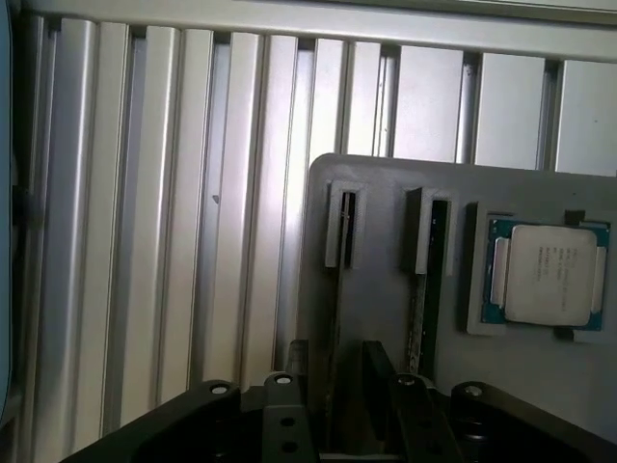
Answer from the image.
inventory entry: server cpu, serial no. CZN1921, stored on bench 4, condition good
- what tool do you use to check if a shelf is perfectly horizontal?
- a spirit level
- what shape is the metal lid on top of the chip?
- it's roughly square with rounded corners.
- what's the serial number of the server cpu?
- CZN1921
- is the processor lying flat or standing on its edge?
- it's lying flat.
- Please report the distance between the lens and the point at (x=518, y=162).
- 18.1cm.
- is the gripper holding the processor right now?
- no, the gripper isn't holding it.
